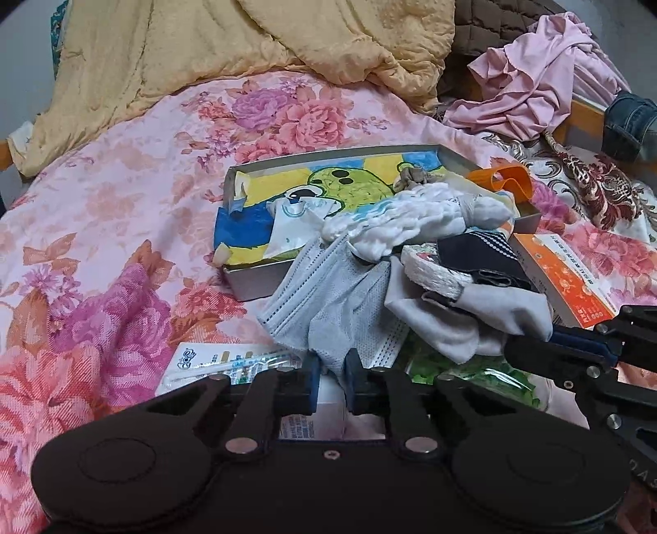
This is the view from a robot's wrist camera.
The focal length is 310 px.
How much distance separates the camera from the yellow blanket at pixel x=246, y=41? around 0.525 m
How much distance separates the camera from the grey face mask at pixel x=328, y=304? around 0.158 m
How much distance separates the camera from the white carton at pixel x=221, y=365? around 0.168 m
